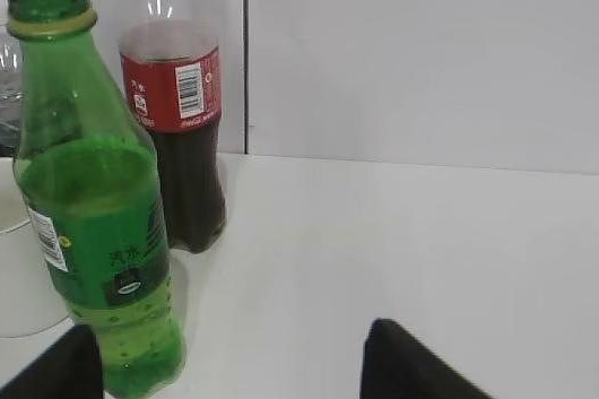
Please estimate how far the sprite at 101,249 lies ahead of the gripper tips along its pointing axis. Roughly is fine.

About 0.10 metres

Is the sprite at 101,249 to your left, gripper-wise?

Yes

